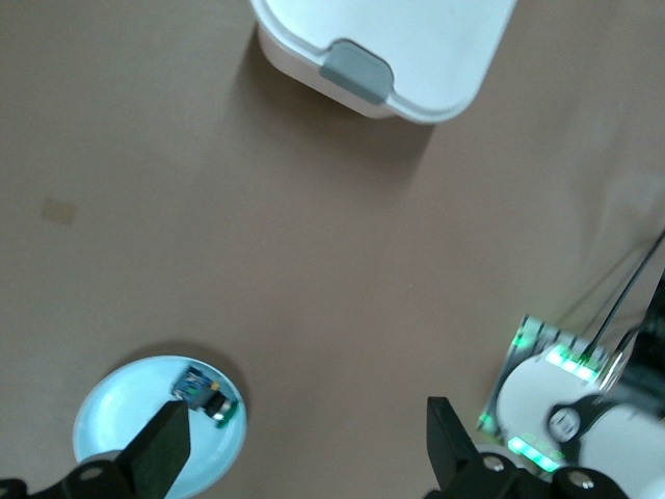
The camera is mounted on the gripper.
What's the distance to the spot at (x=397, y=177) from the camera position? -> 53.7 centimetres
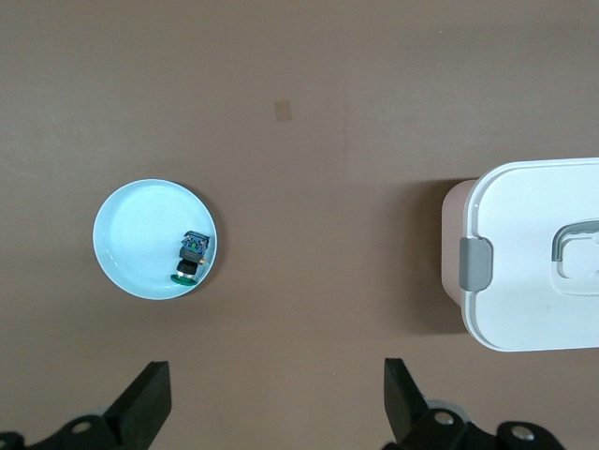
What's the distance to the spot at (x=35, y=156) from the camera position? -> 54.0 centimetres
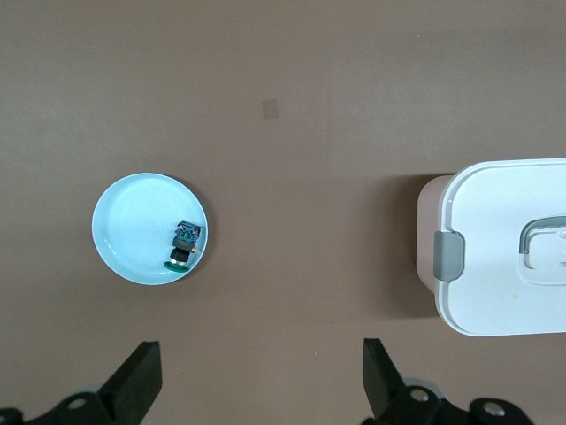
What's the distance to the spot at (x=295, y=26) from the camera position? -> 53.0 centimetres
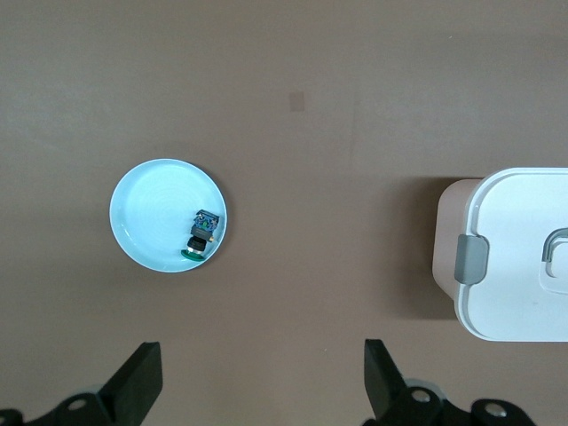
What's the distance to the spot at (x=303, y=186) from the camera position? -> 56.7 centimetres
